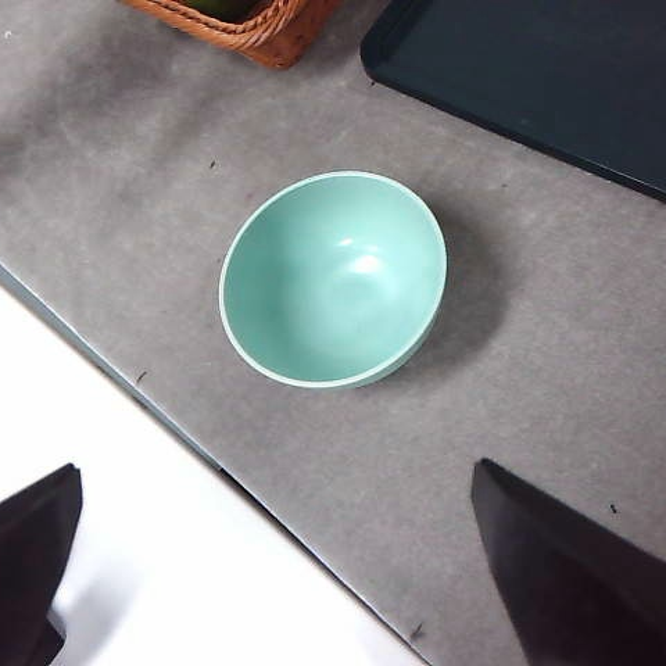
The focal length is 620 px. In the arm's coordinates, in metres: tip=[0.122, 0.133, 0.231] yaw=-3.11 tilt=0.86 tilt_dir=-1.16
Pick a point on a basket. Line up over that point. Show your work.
Basket: pixel (274, 38)
Spot straight below the gripper: (452, 557)
Gap right in the image ≈ -0.071 m
Gap up in the image ≈ 0.313 m
Image right, in the arm's axes = (cos(yaw), sin(yaw)) = (cos(-3.11), sin(-3.11)) = (-1.000, -0.032)
Image up, in the arm's axes = (-sin(yaw), cos(yaw)) = (0.032, -1.000)
Move = gap right · image right + gap up · image up = -0.071 · (-1.000, -0.032) + 0.313 · (0.032, -1.000) = (0.081, -0.311) m
Goal = tip + move = (0.122, 0.133) + (0.081, -0.311) = (0.203, -0.178) m
Distance to move = √(0.081² + (-0.311)²) = 0.321 m
Lined up before the move (within 0.02 m)? 0.321 ≥ 0.02, so no
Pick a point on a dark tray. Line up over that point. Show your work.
Dark tray: pixel (601, 83)
Spot straight below the gripper: (452, 557)
Gap right in the image ≈ 0.110 m
Gap up in the image ≈ 0.247 m
Image right, in the arm's axes = (cos(yaw), sin(yaw)) = (cos(-3.11), sin(-3.11)) = (-1.000, -0.032)
Image up, in the arm's axes = (-sin(yaw), cos(yaw)) = (0.032, -1.000)
Move = gap right · image right + gap up · image up = 0.110 · (-1.000, -0.032) + 0.247 · (0.032, -1.000) = (-0.102, -0.251) m
Goal = tip + move = (0.122, 0.133) + (-0.102, -0.251) = (0.020, -0.118) m
Distance to move = √((-0.102)² + (-0.251)²) = 0.271 m
Lined up before the move (within 0.02 m)? 0.271 ≥ 0.02, so no
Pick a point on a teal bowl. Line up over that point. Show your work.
Teal bowl: pixel (332, 278)
Spot straight below the gripper: (452, 557)
Gap right in the image ≈ -0.050 m
Gap up in the image ≈ 0.156 m
Image right, in the arm's axes = (cos(yaw), sin(yaw)) = (cos(-3.11), sin(-3.11)) = (-1.000, -0.032)
Image up, in the arm's axes = (-sin(yaw), cos(yaw)) = (0.032, -1.000)
Move = gap right · image right + gap up · image up = -0.050 · (-1.000, -0.032) + 0.156 · (0.032, -1.000) = (0.055, -0.154) m
Goal = tip + move = (0.122, 0.133) + (0.055, -0.154) = (0.177, -0.021) m
Distance to move = √(0.055² + (-0.154)²) = 0.164 m
Lined up before the move (within 0.02 m)? 0.164 ≥ 0.02, so no
